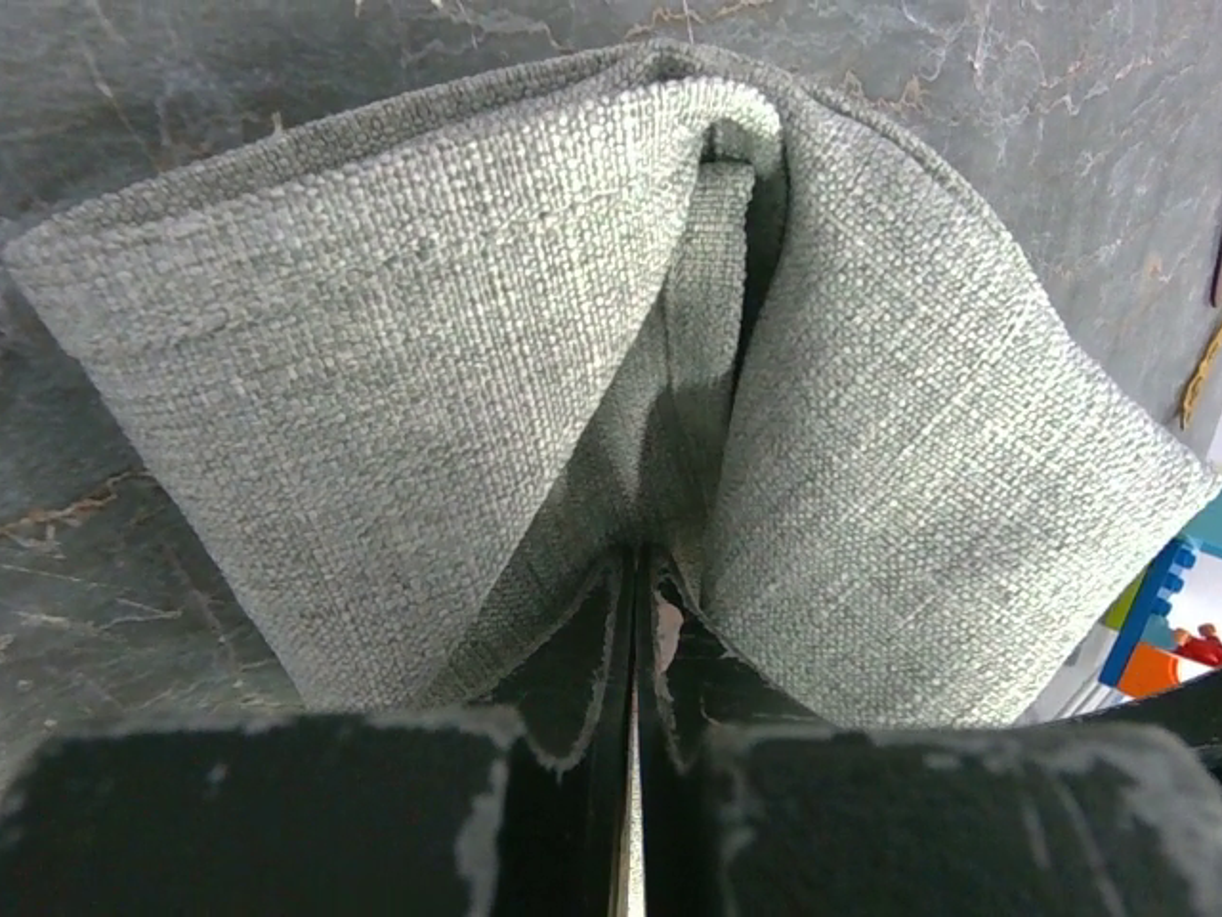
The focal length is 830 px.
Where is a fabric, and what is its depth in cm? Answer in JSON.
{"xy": [403, 319], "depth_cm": 8.5}
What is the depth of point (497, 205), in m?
0.083
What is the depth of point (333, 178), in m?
0.078
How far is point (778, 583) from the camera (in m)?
0.114
